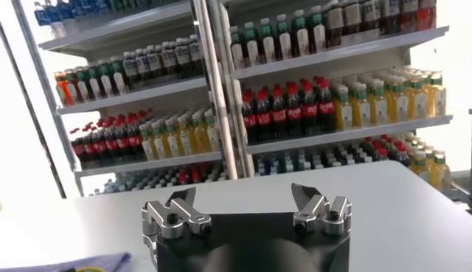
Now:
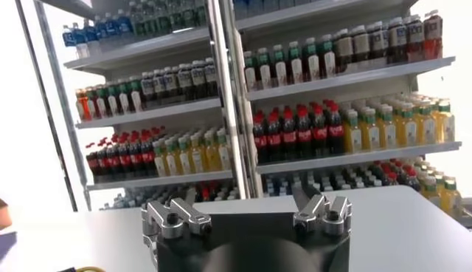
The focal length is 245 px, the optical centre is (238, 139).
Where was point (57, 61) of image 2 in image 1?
[35, 43]
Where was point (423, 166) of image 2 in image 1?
[414, 141]
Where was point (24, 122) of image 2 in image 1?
[5, 109]
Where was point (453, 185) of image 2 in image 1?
[443, 159]
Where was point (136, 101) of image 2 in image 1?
[119, 83]
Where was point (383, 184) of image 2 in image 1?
[373, 160]
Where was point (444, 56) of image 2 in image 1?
[438, 26]
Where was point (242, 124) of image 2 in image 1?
[230, 104]
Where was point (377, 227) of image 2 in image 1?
[364, 204]
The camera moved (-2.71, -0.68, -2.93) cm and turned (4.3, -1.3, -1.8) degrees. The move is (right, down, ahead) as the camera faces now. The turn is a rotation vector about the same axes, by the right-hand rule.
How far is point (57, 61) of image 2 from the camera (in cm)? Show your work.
Same point in image 1: (35, 43)
Lens distortion: small
Without the rotation = (35, 43) rotated by (-4.3, 1.3, 1.8) degrees = (52, 59)
Shift in x = 52 - 57 = -5 px, too small to triangulate
Depth by eye: about 200.1 cm
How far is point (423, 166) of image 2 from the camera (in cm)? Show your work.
Same point in image 1: (414, 141)
Lens distortion: small
Without the rotation = (414, 141) rotated by (-4.3, 1.3, 1.8) degrees = (423, 165)
Shift in y = 165 - 166 = -1 px, too small to triangulate
Depth by eye: about 119.7 cm
